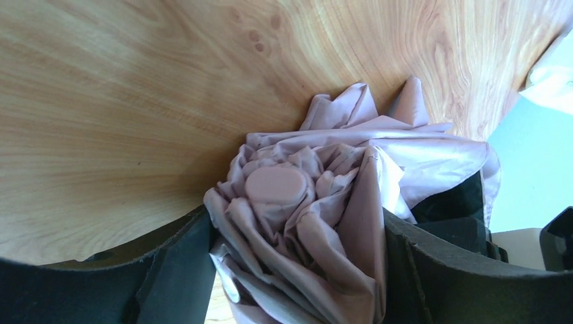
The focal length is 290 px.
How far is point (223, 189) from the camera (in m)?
0.120
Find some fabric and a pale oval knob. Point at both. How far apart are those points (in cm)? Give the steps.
Fabric: pixel (369, 162), depth ≈ 12.0 cm
Pale oval knob: pixel (275, 185), depth ≈ 11.3 cm
Difference in the image plane ≈ 3.9 cm
Depth difference = 12.0 - 11.3 = 0.7 cm
Straight-line distance = sqrt(difference in the image plane^2 + depth difference^2) = sqrt(3.9^2 + 0.7^2) = 4.0 cm
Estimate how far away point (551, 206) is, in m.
0.615
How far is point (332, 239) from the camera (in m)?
0.103
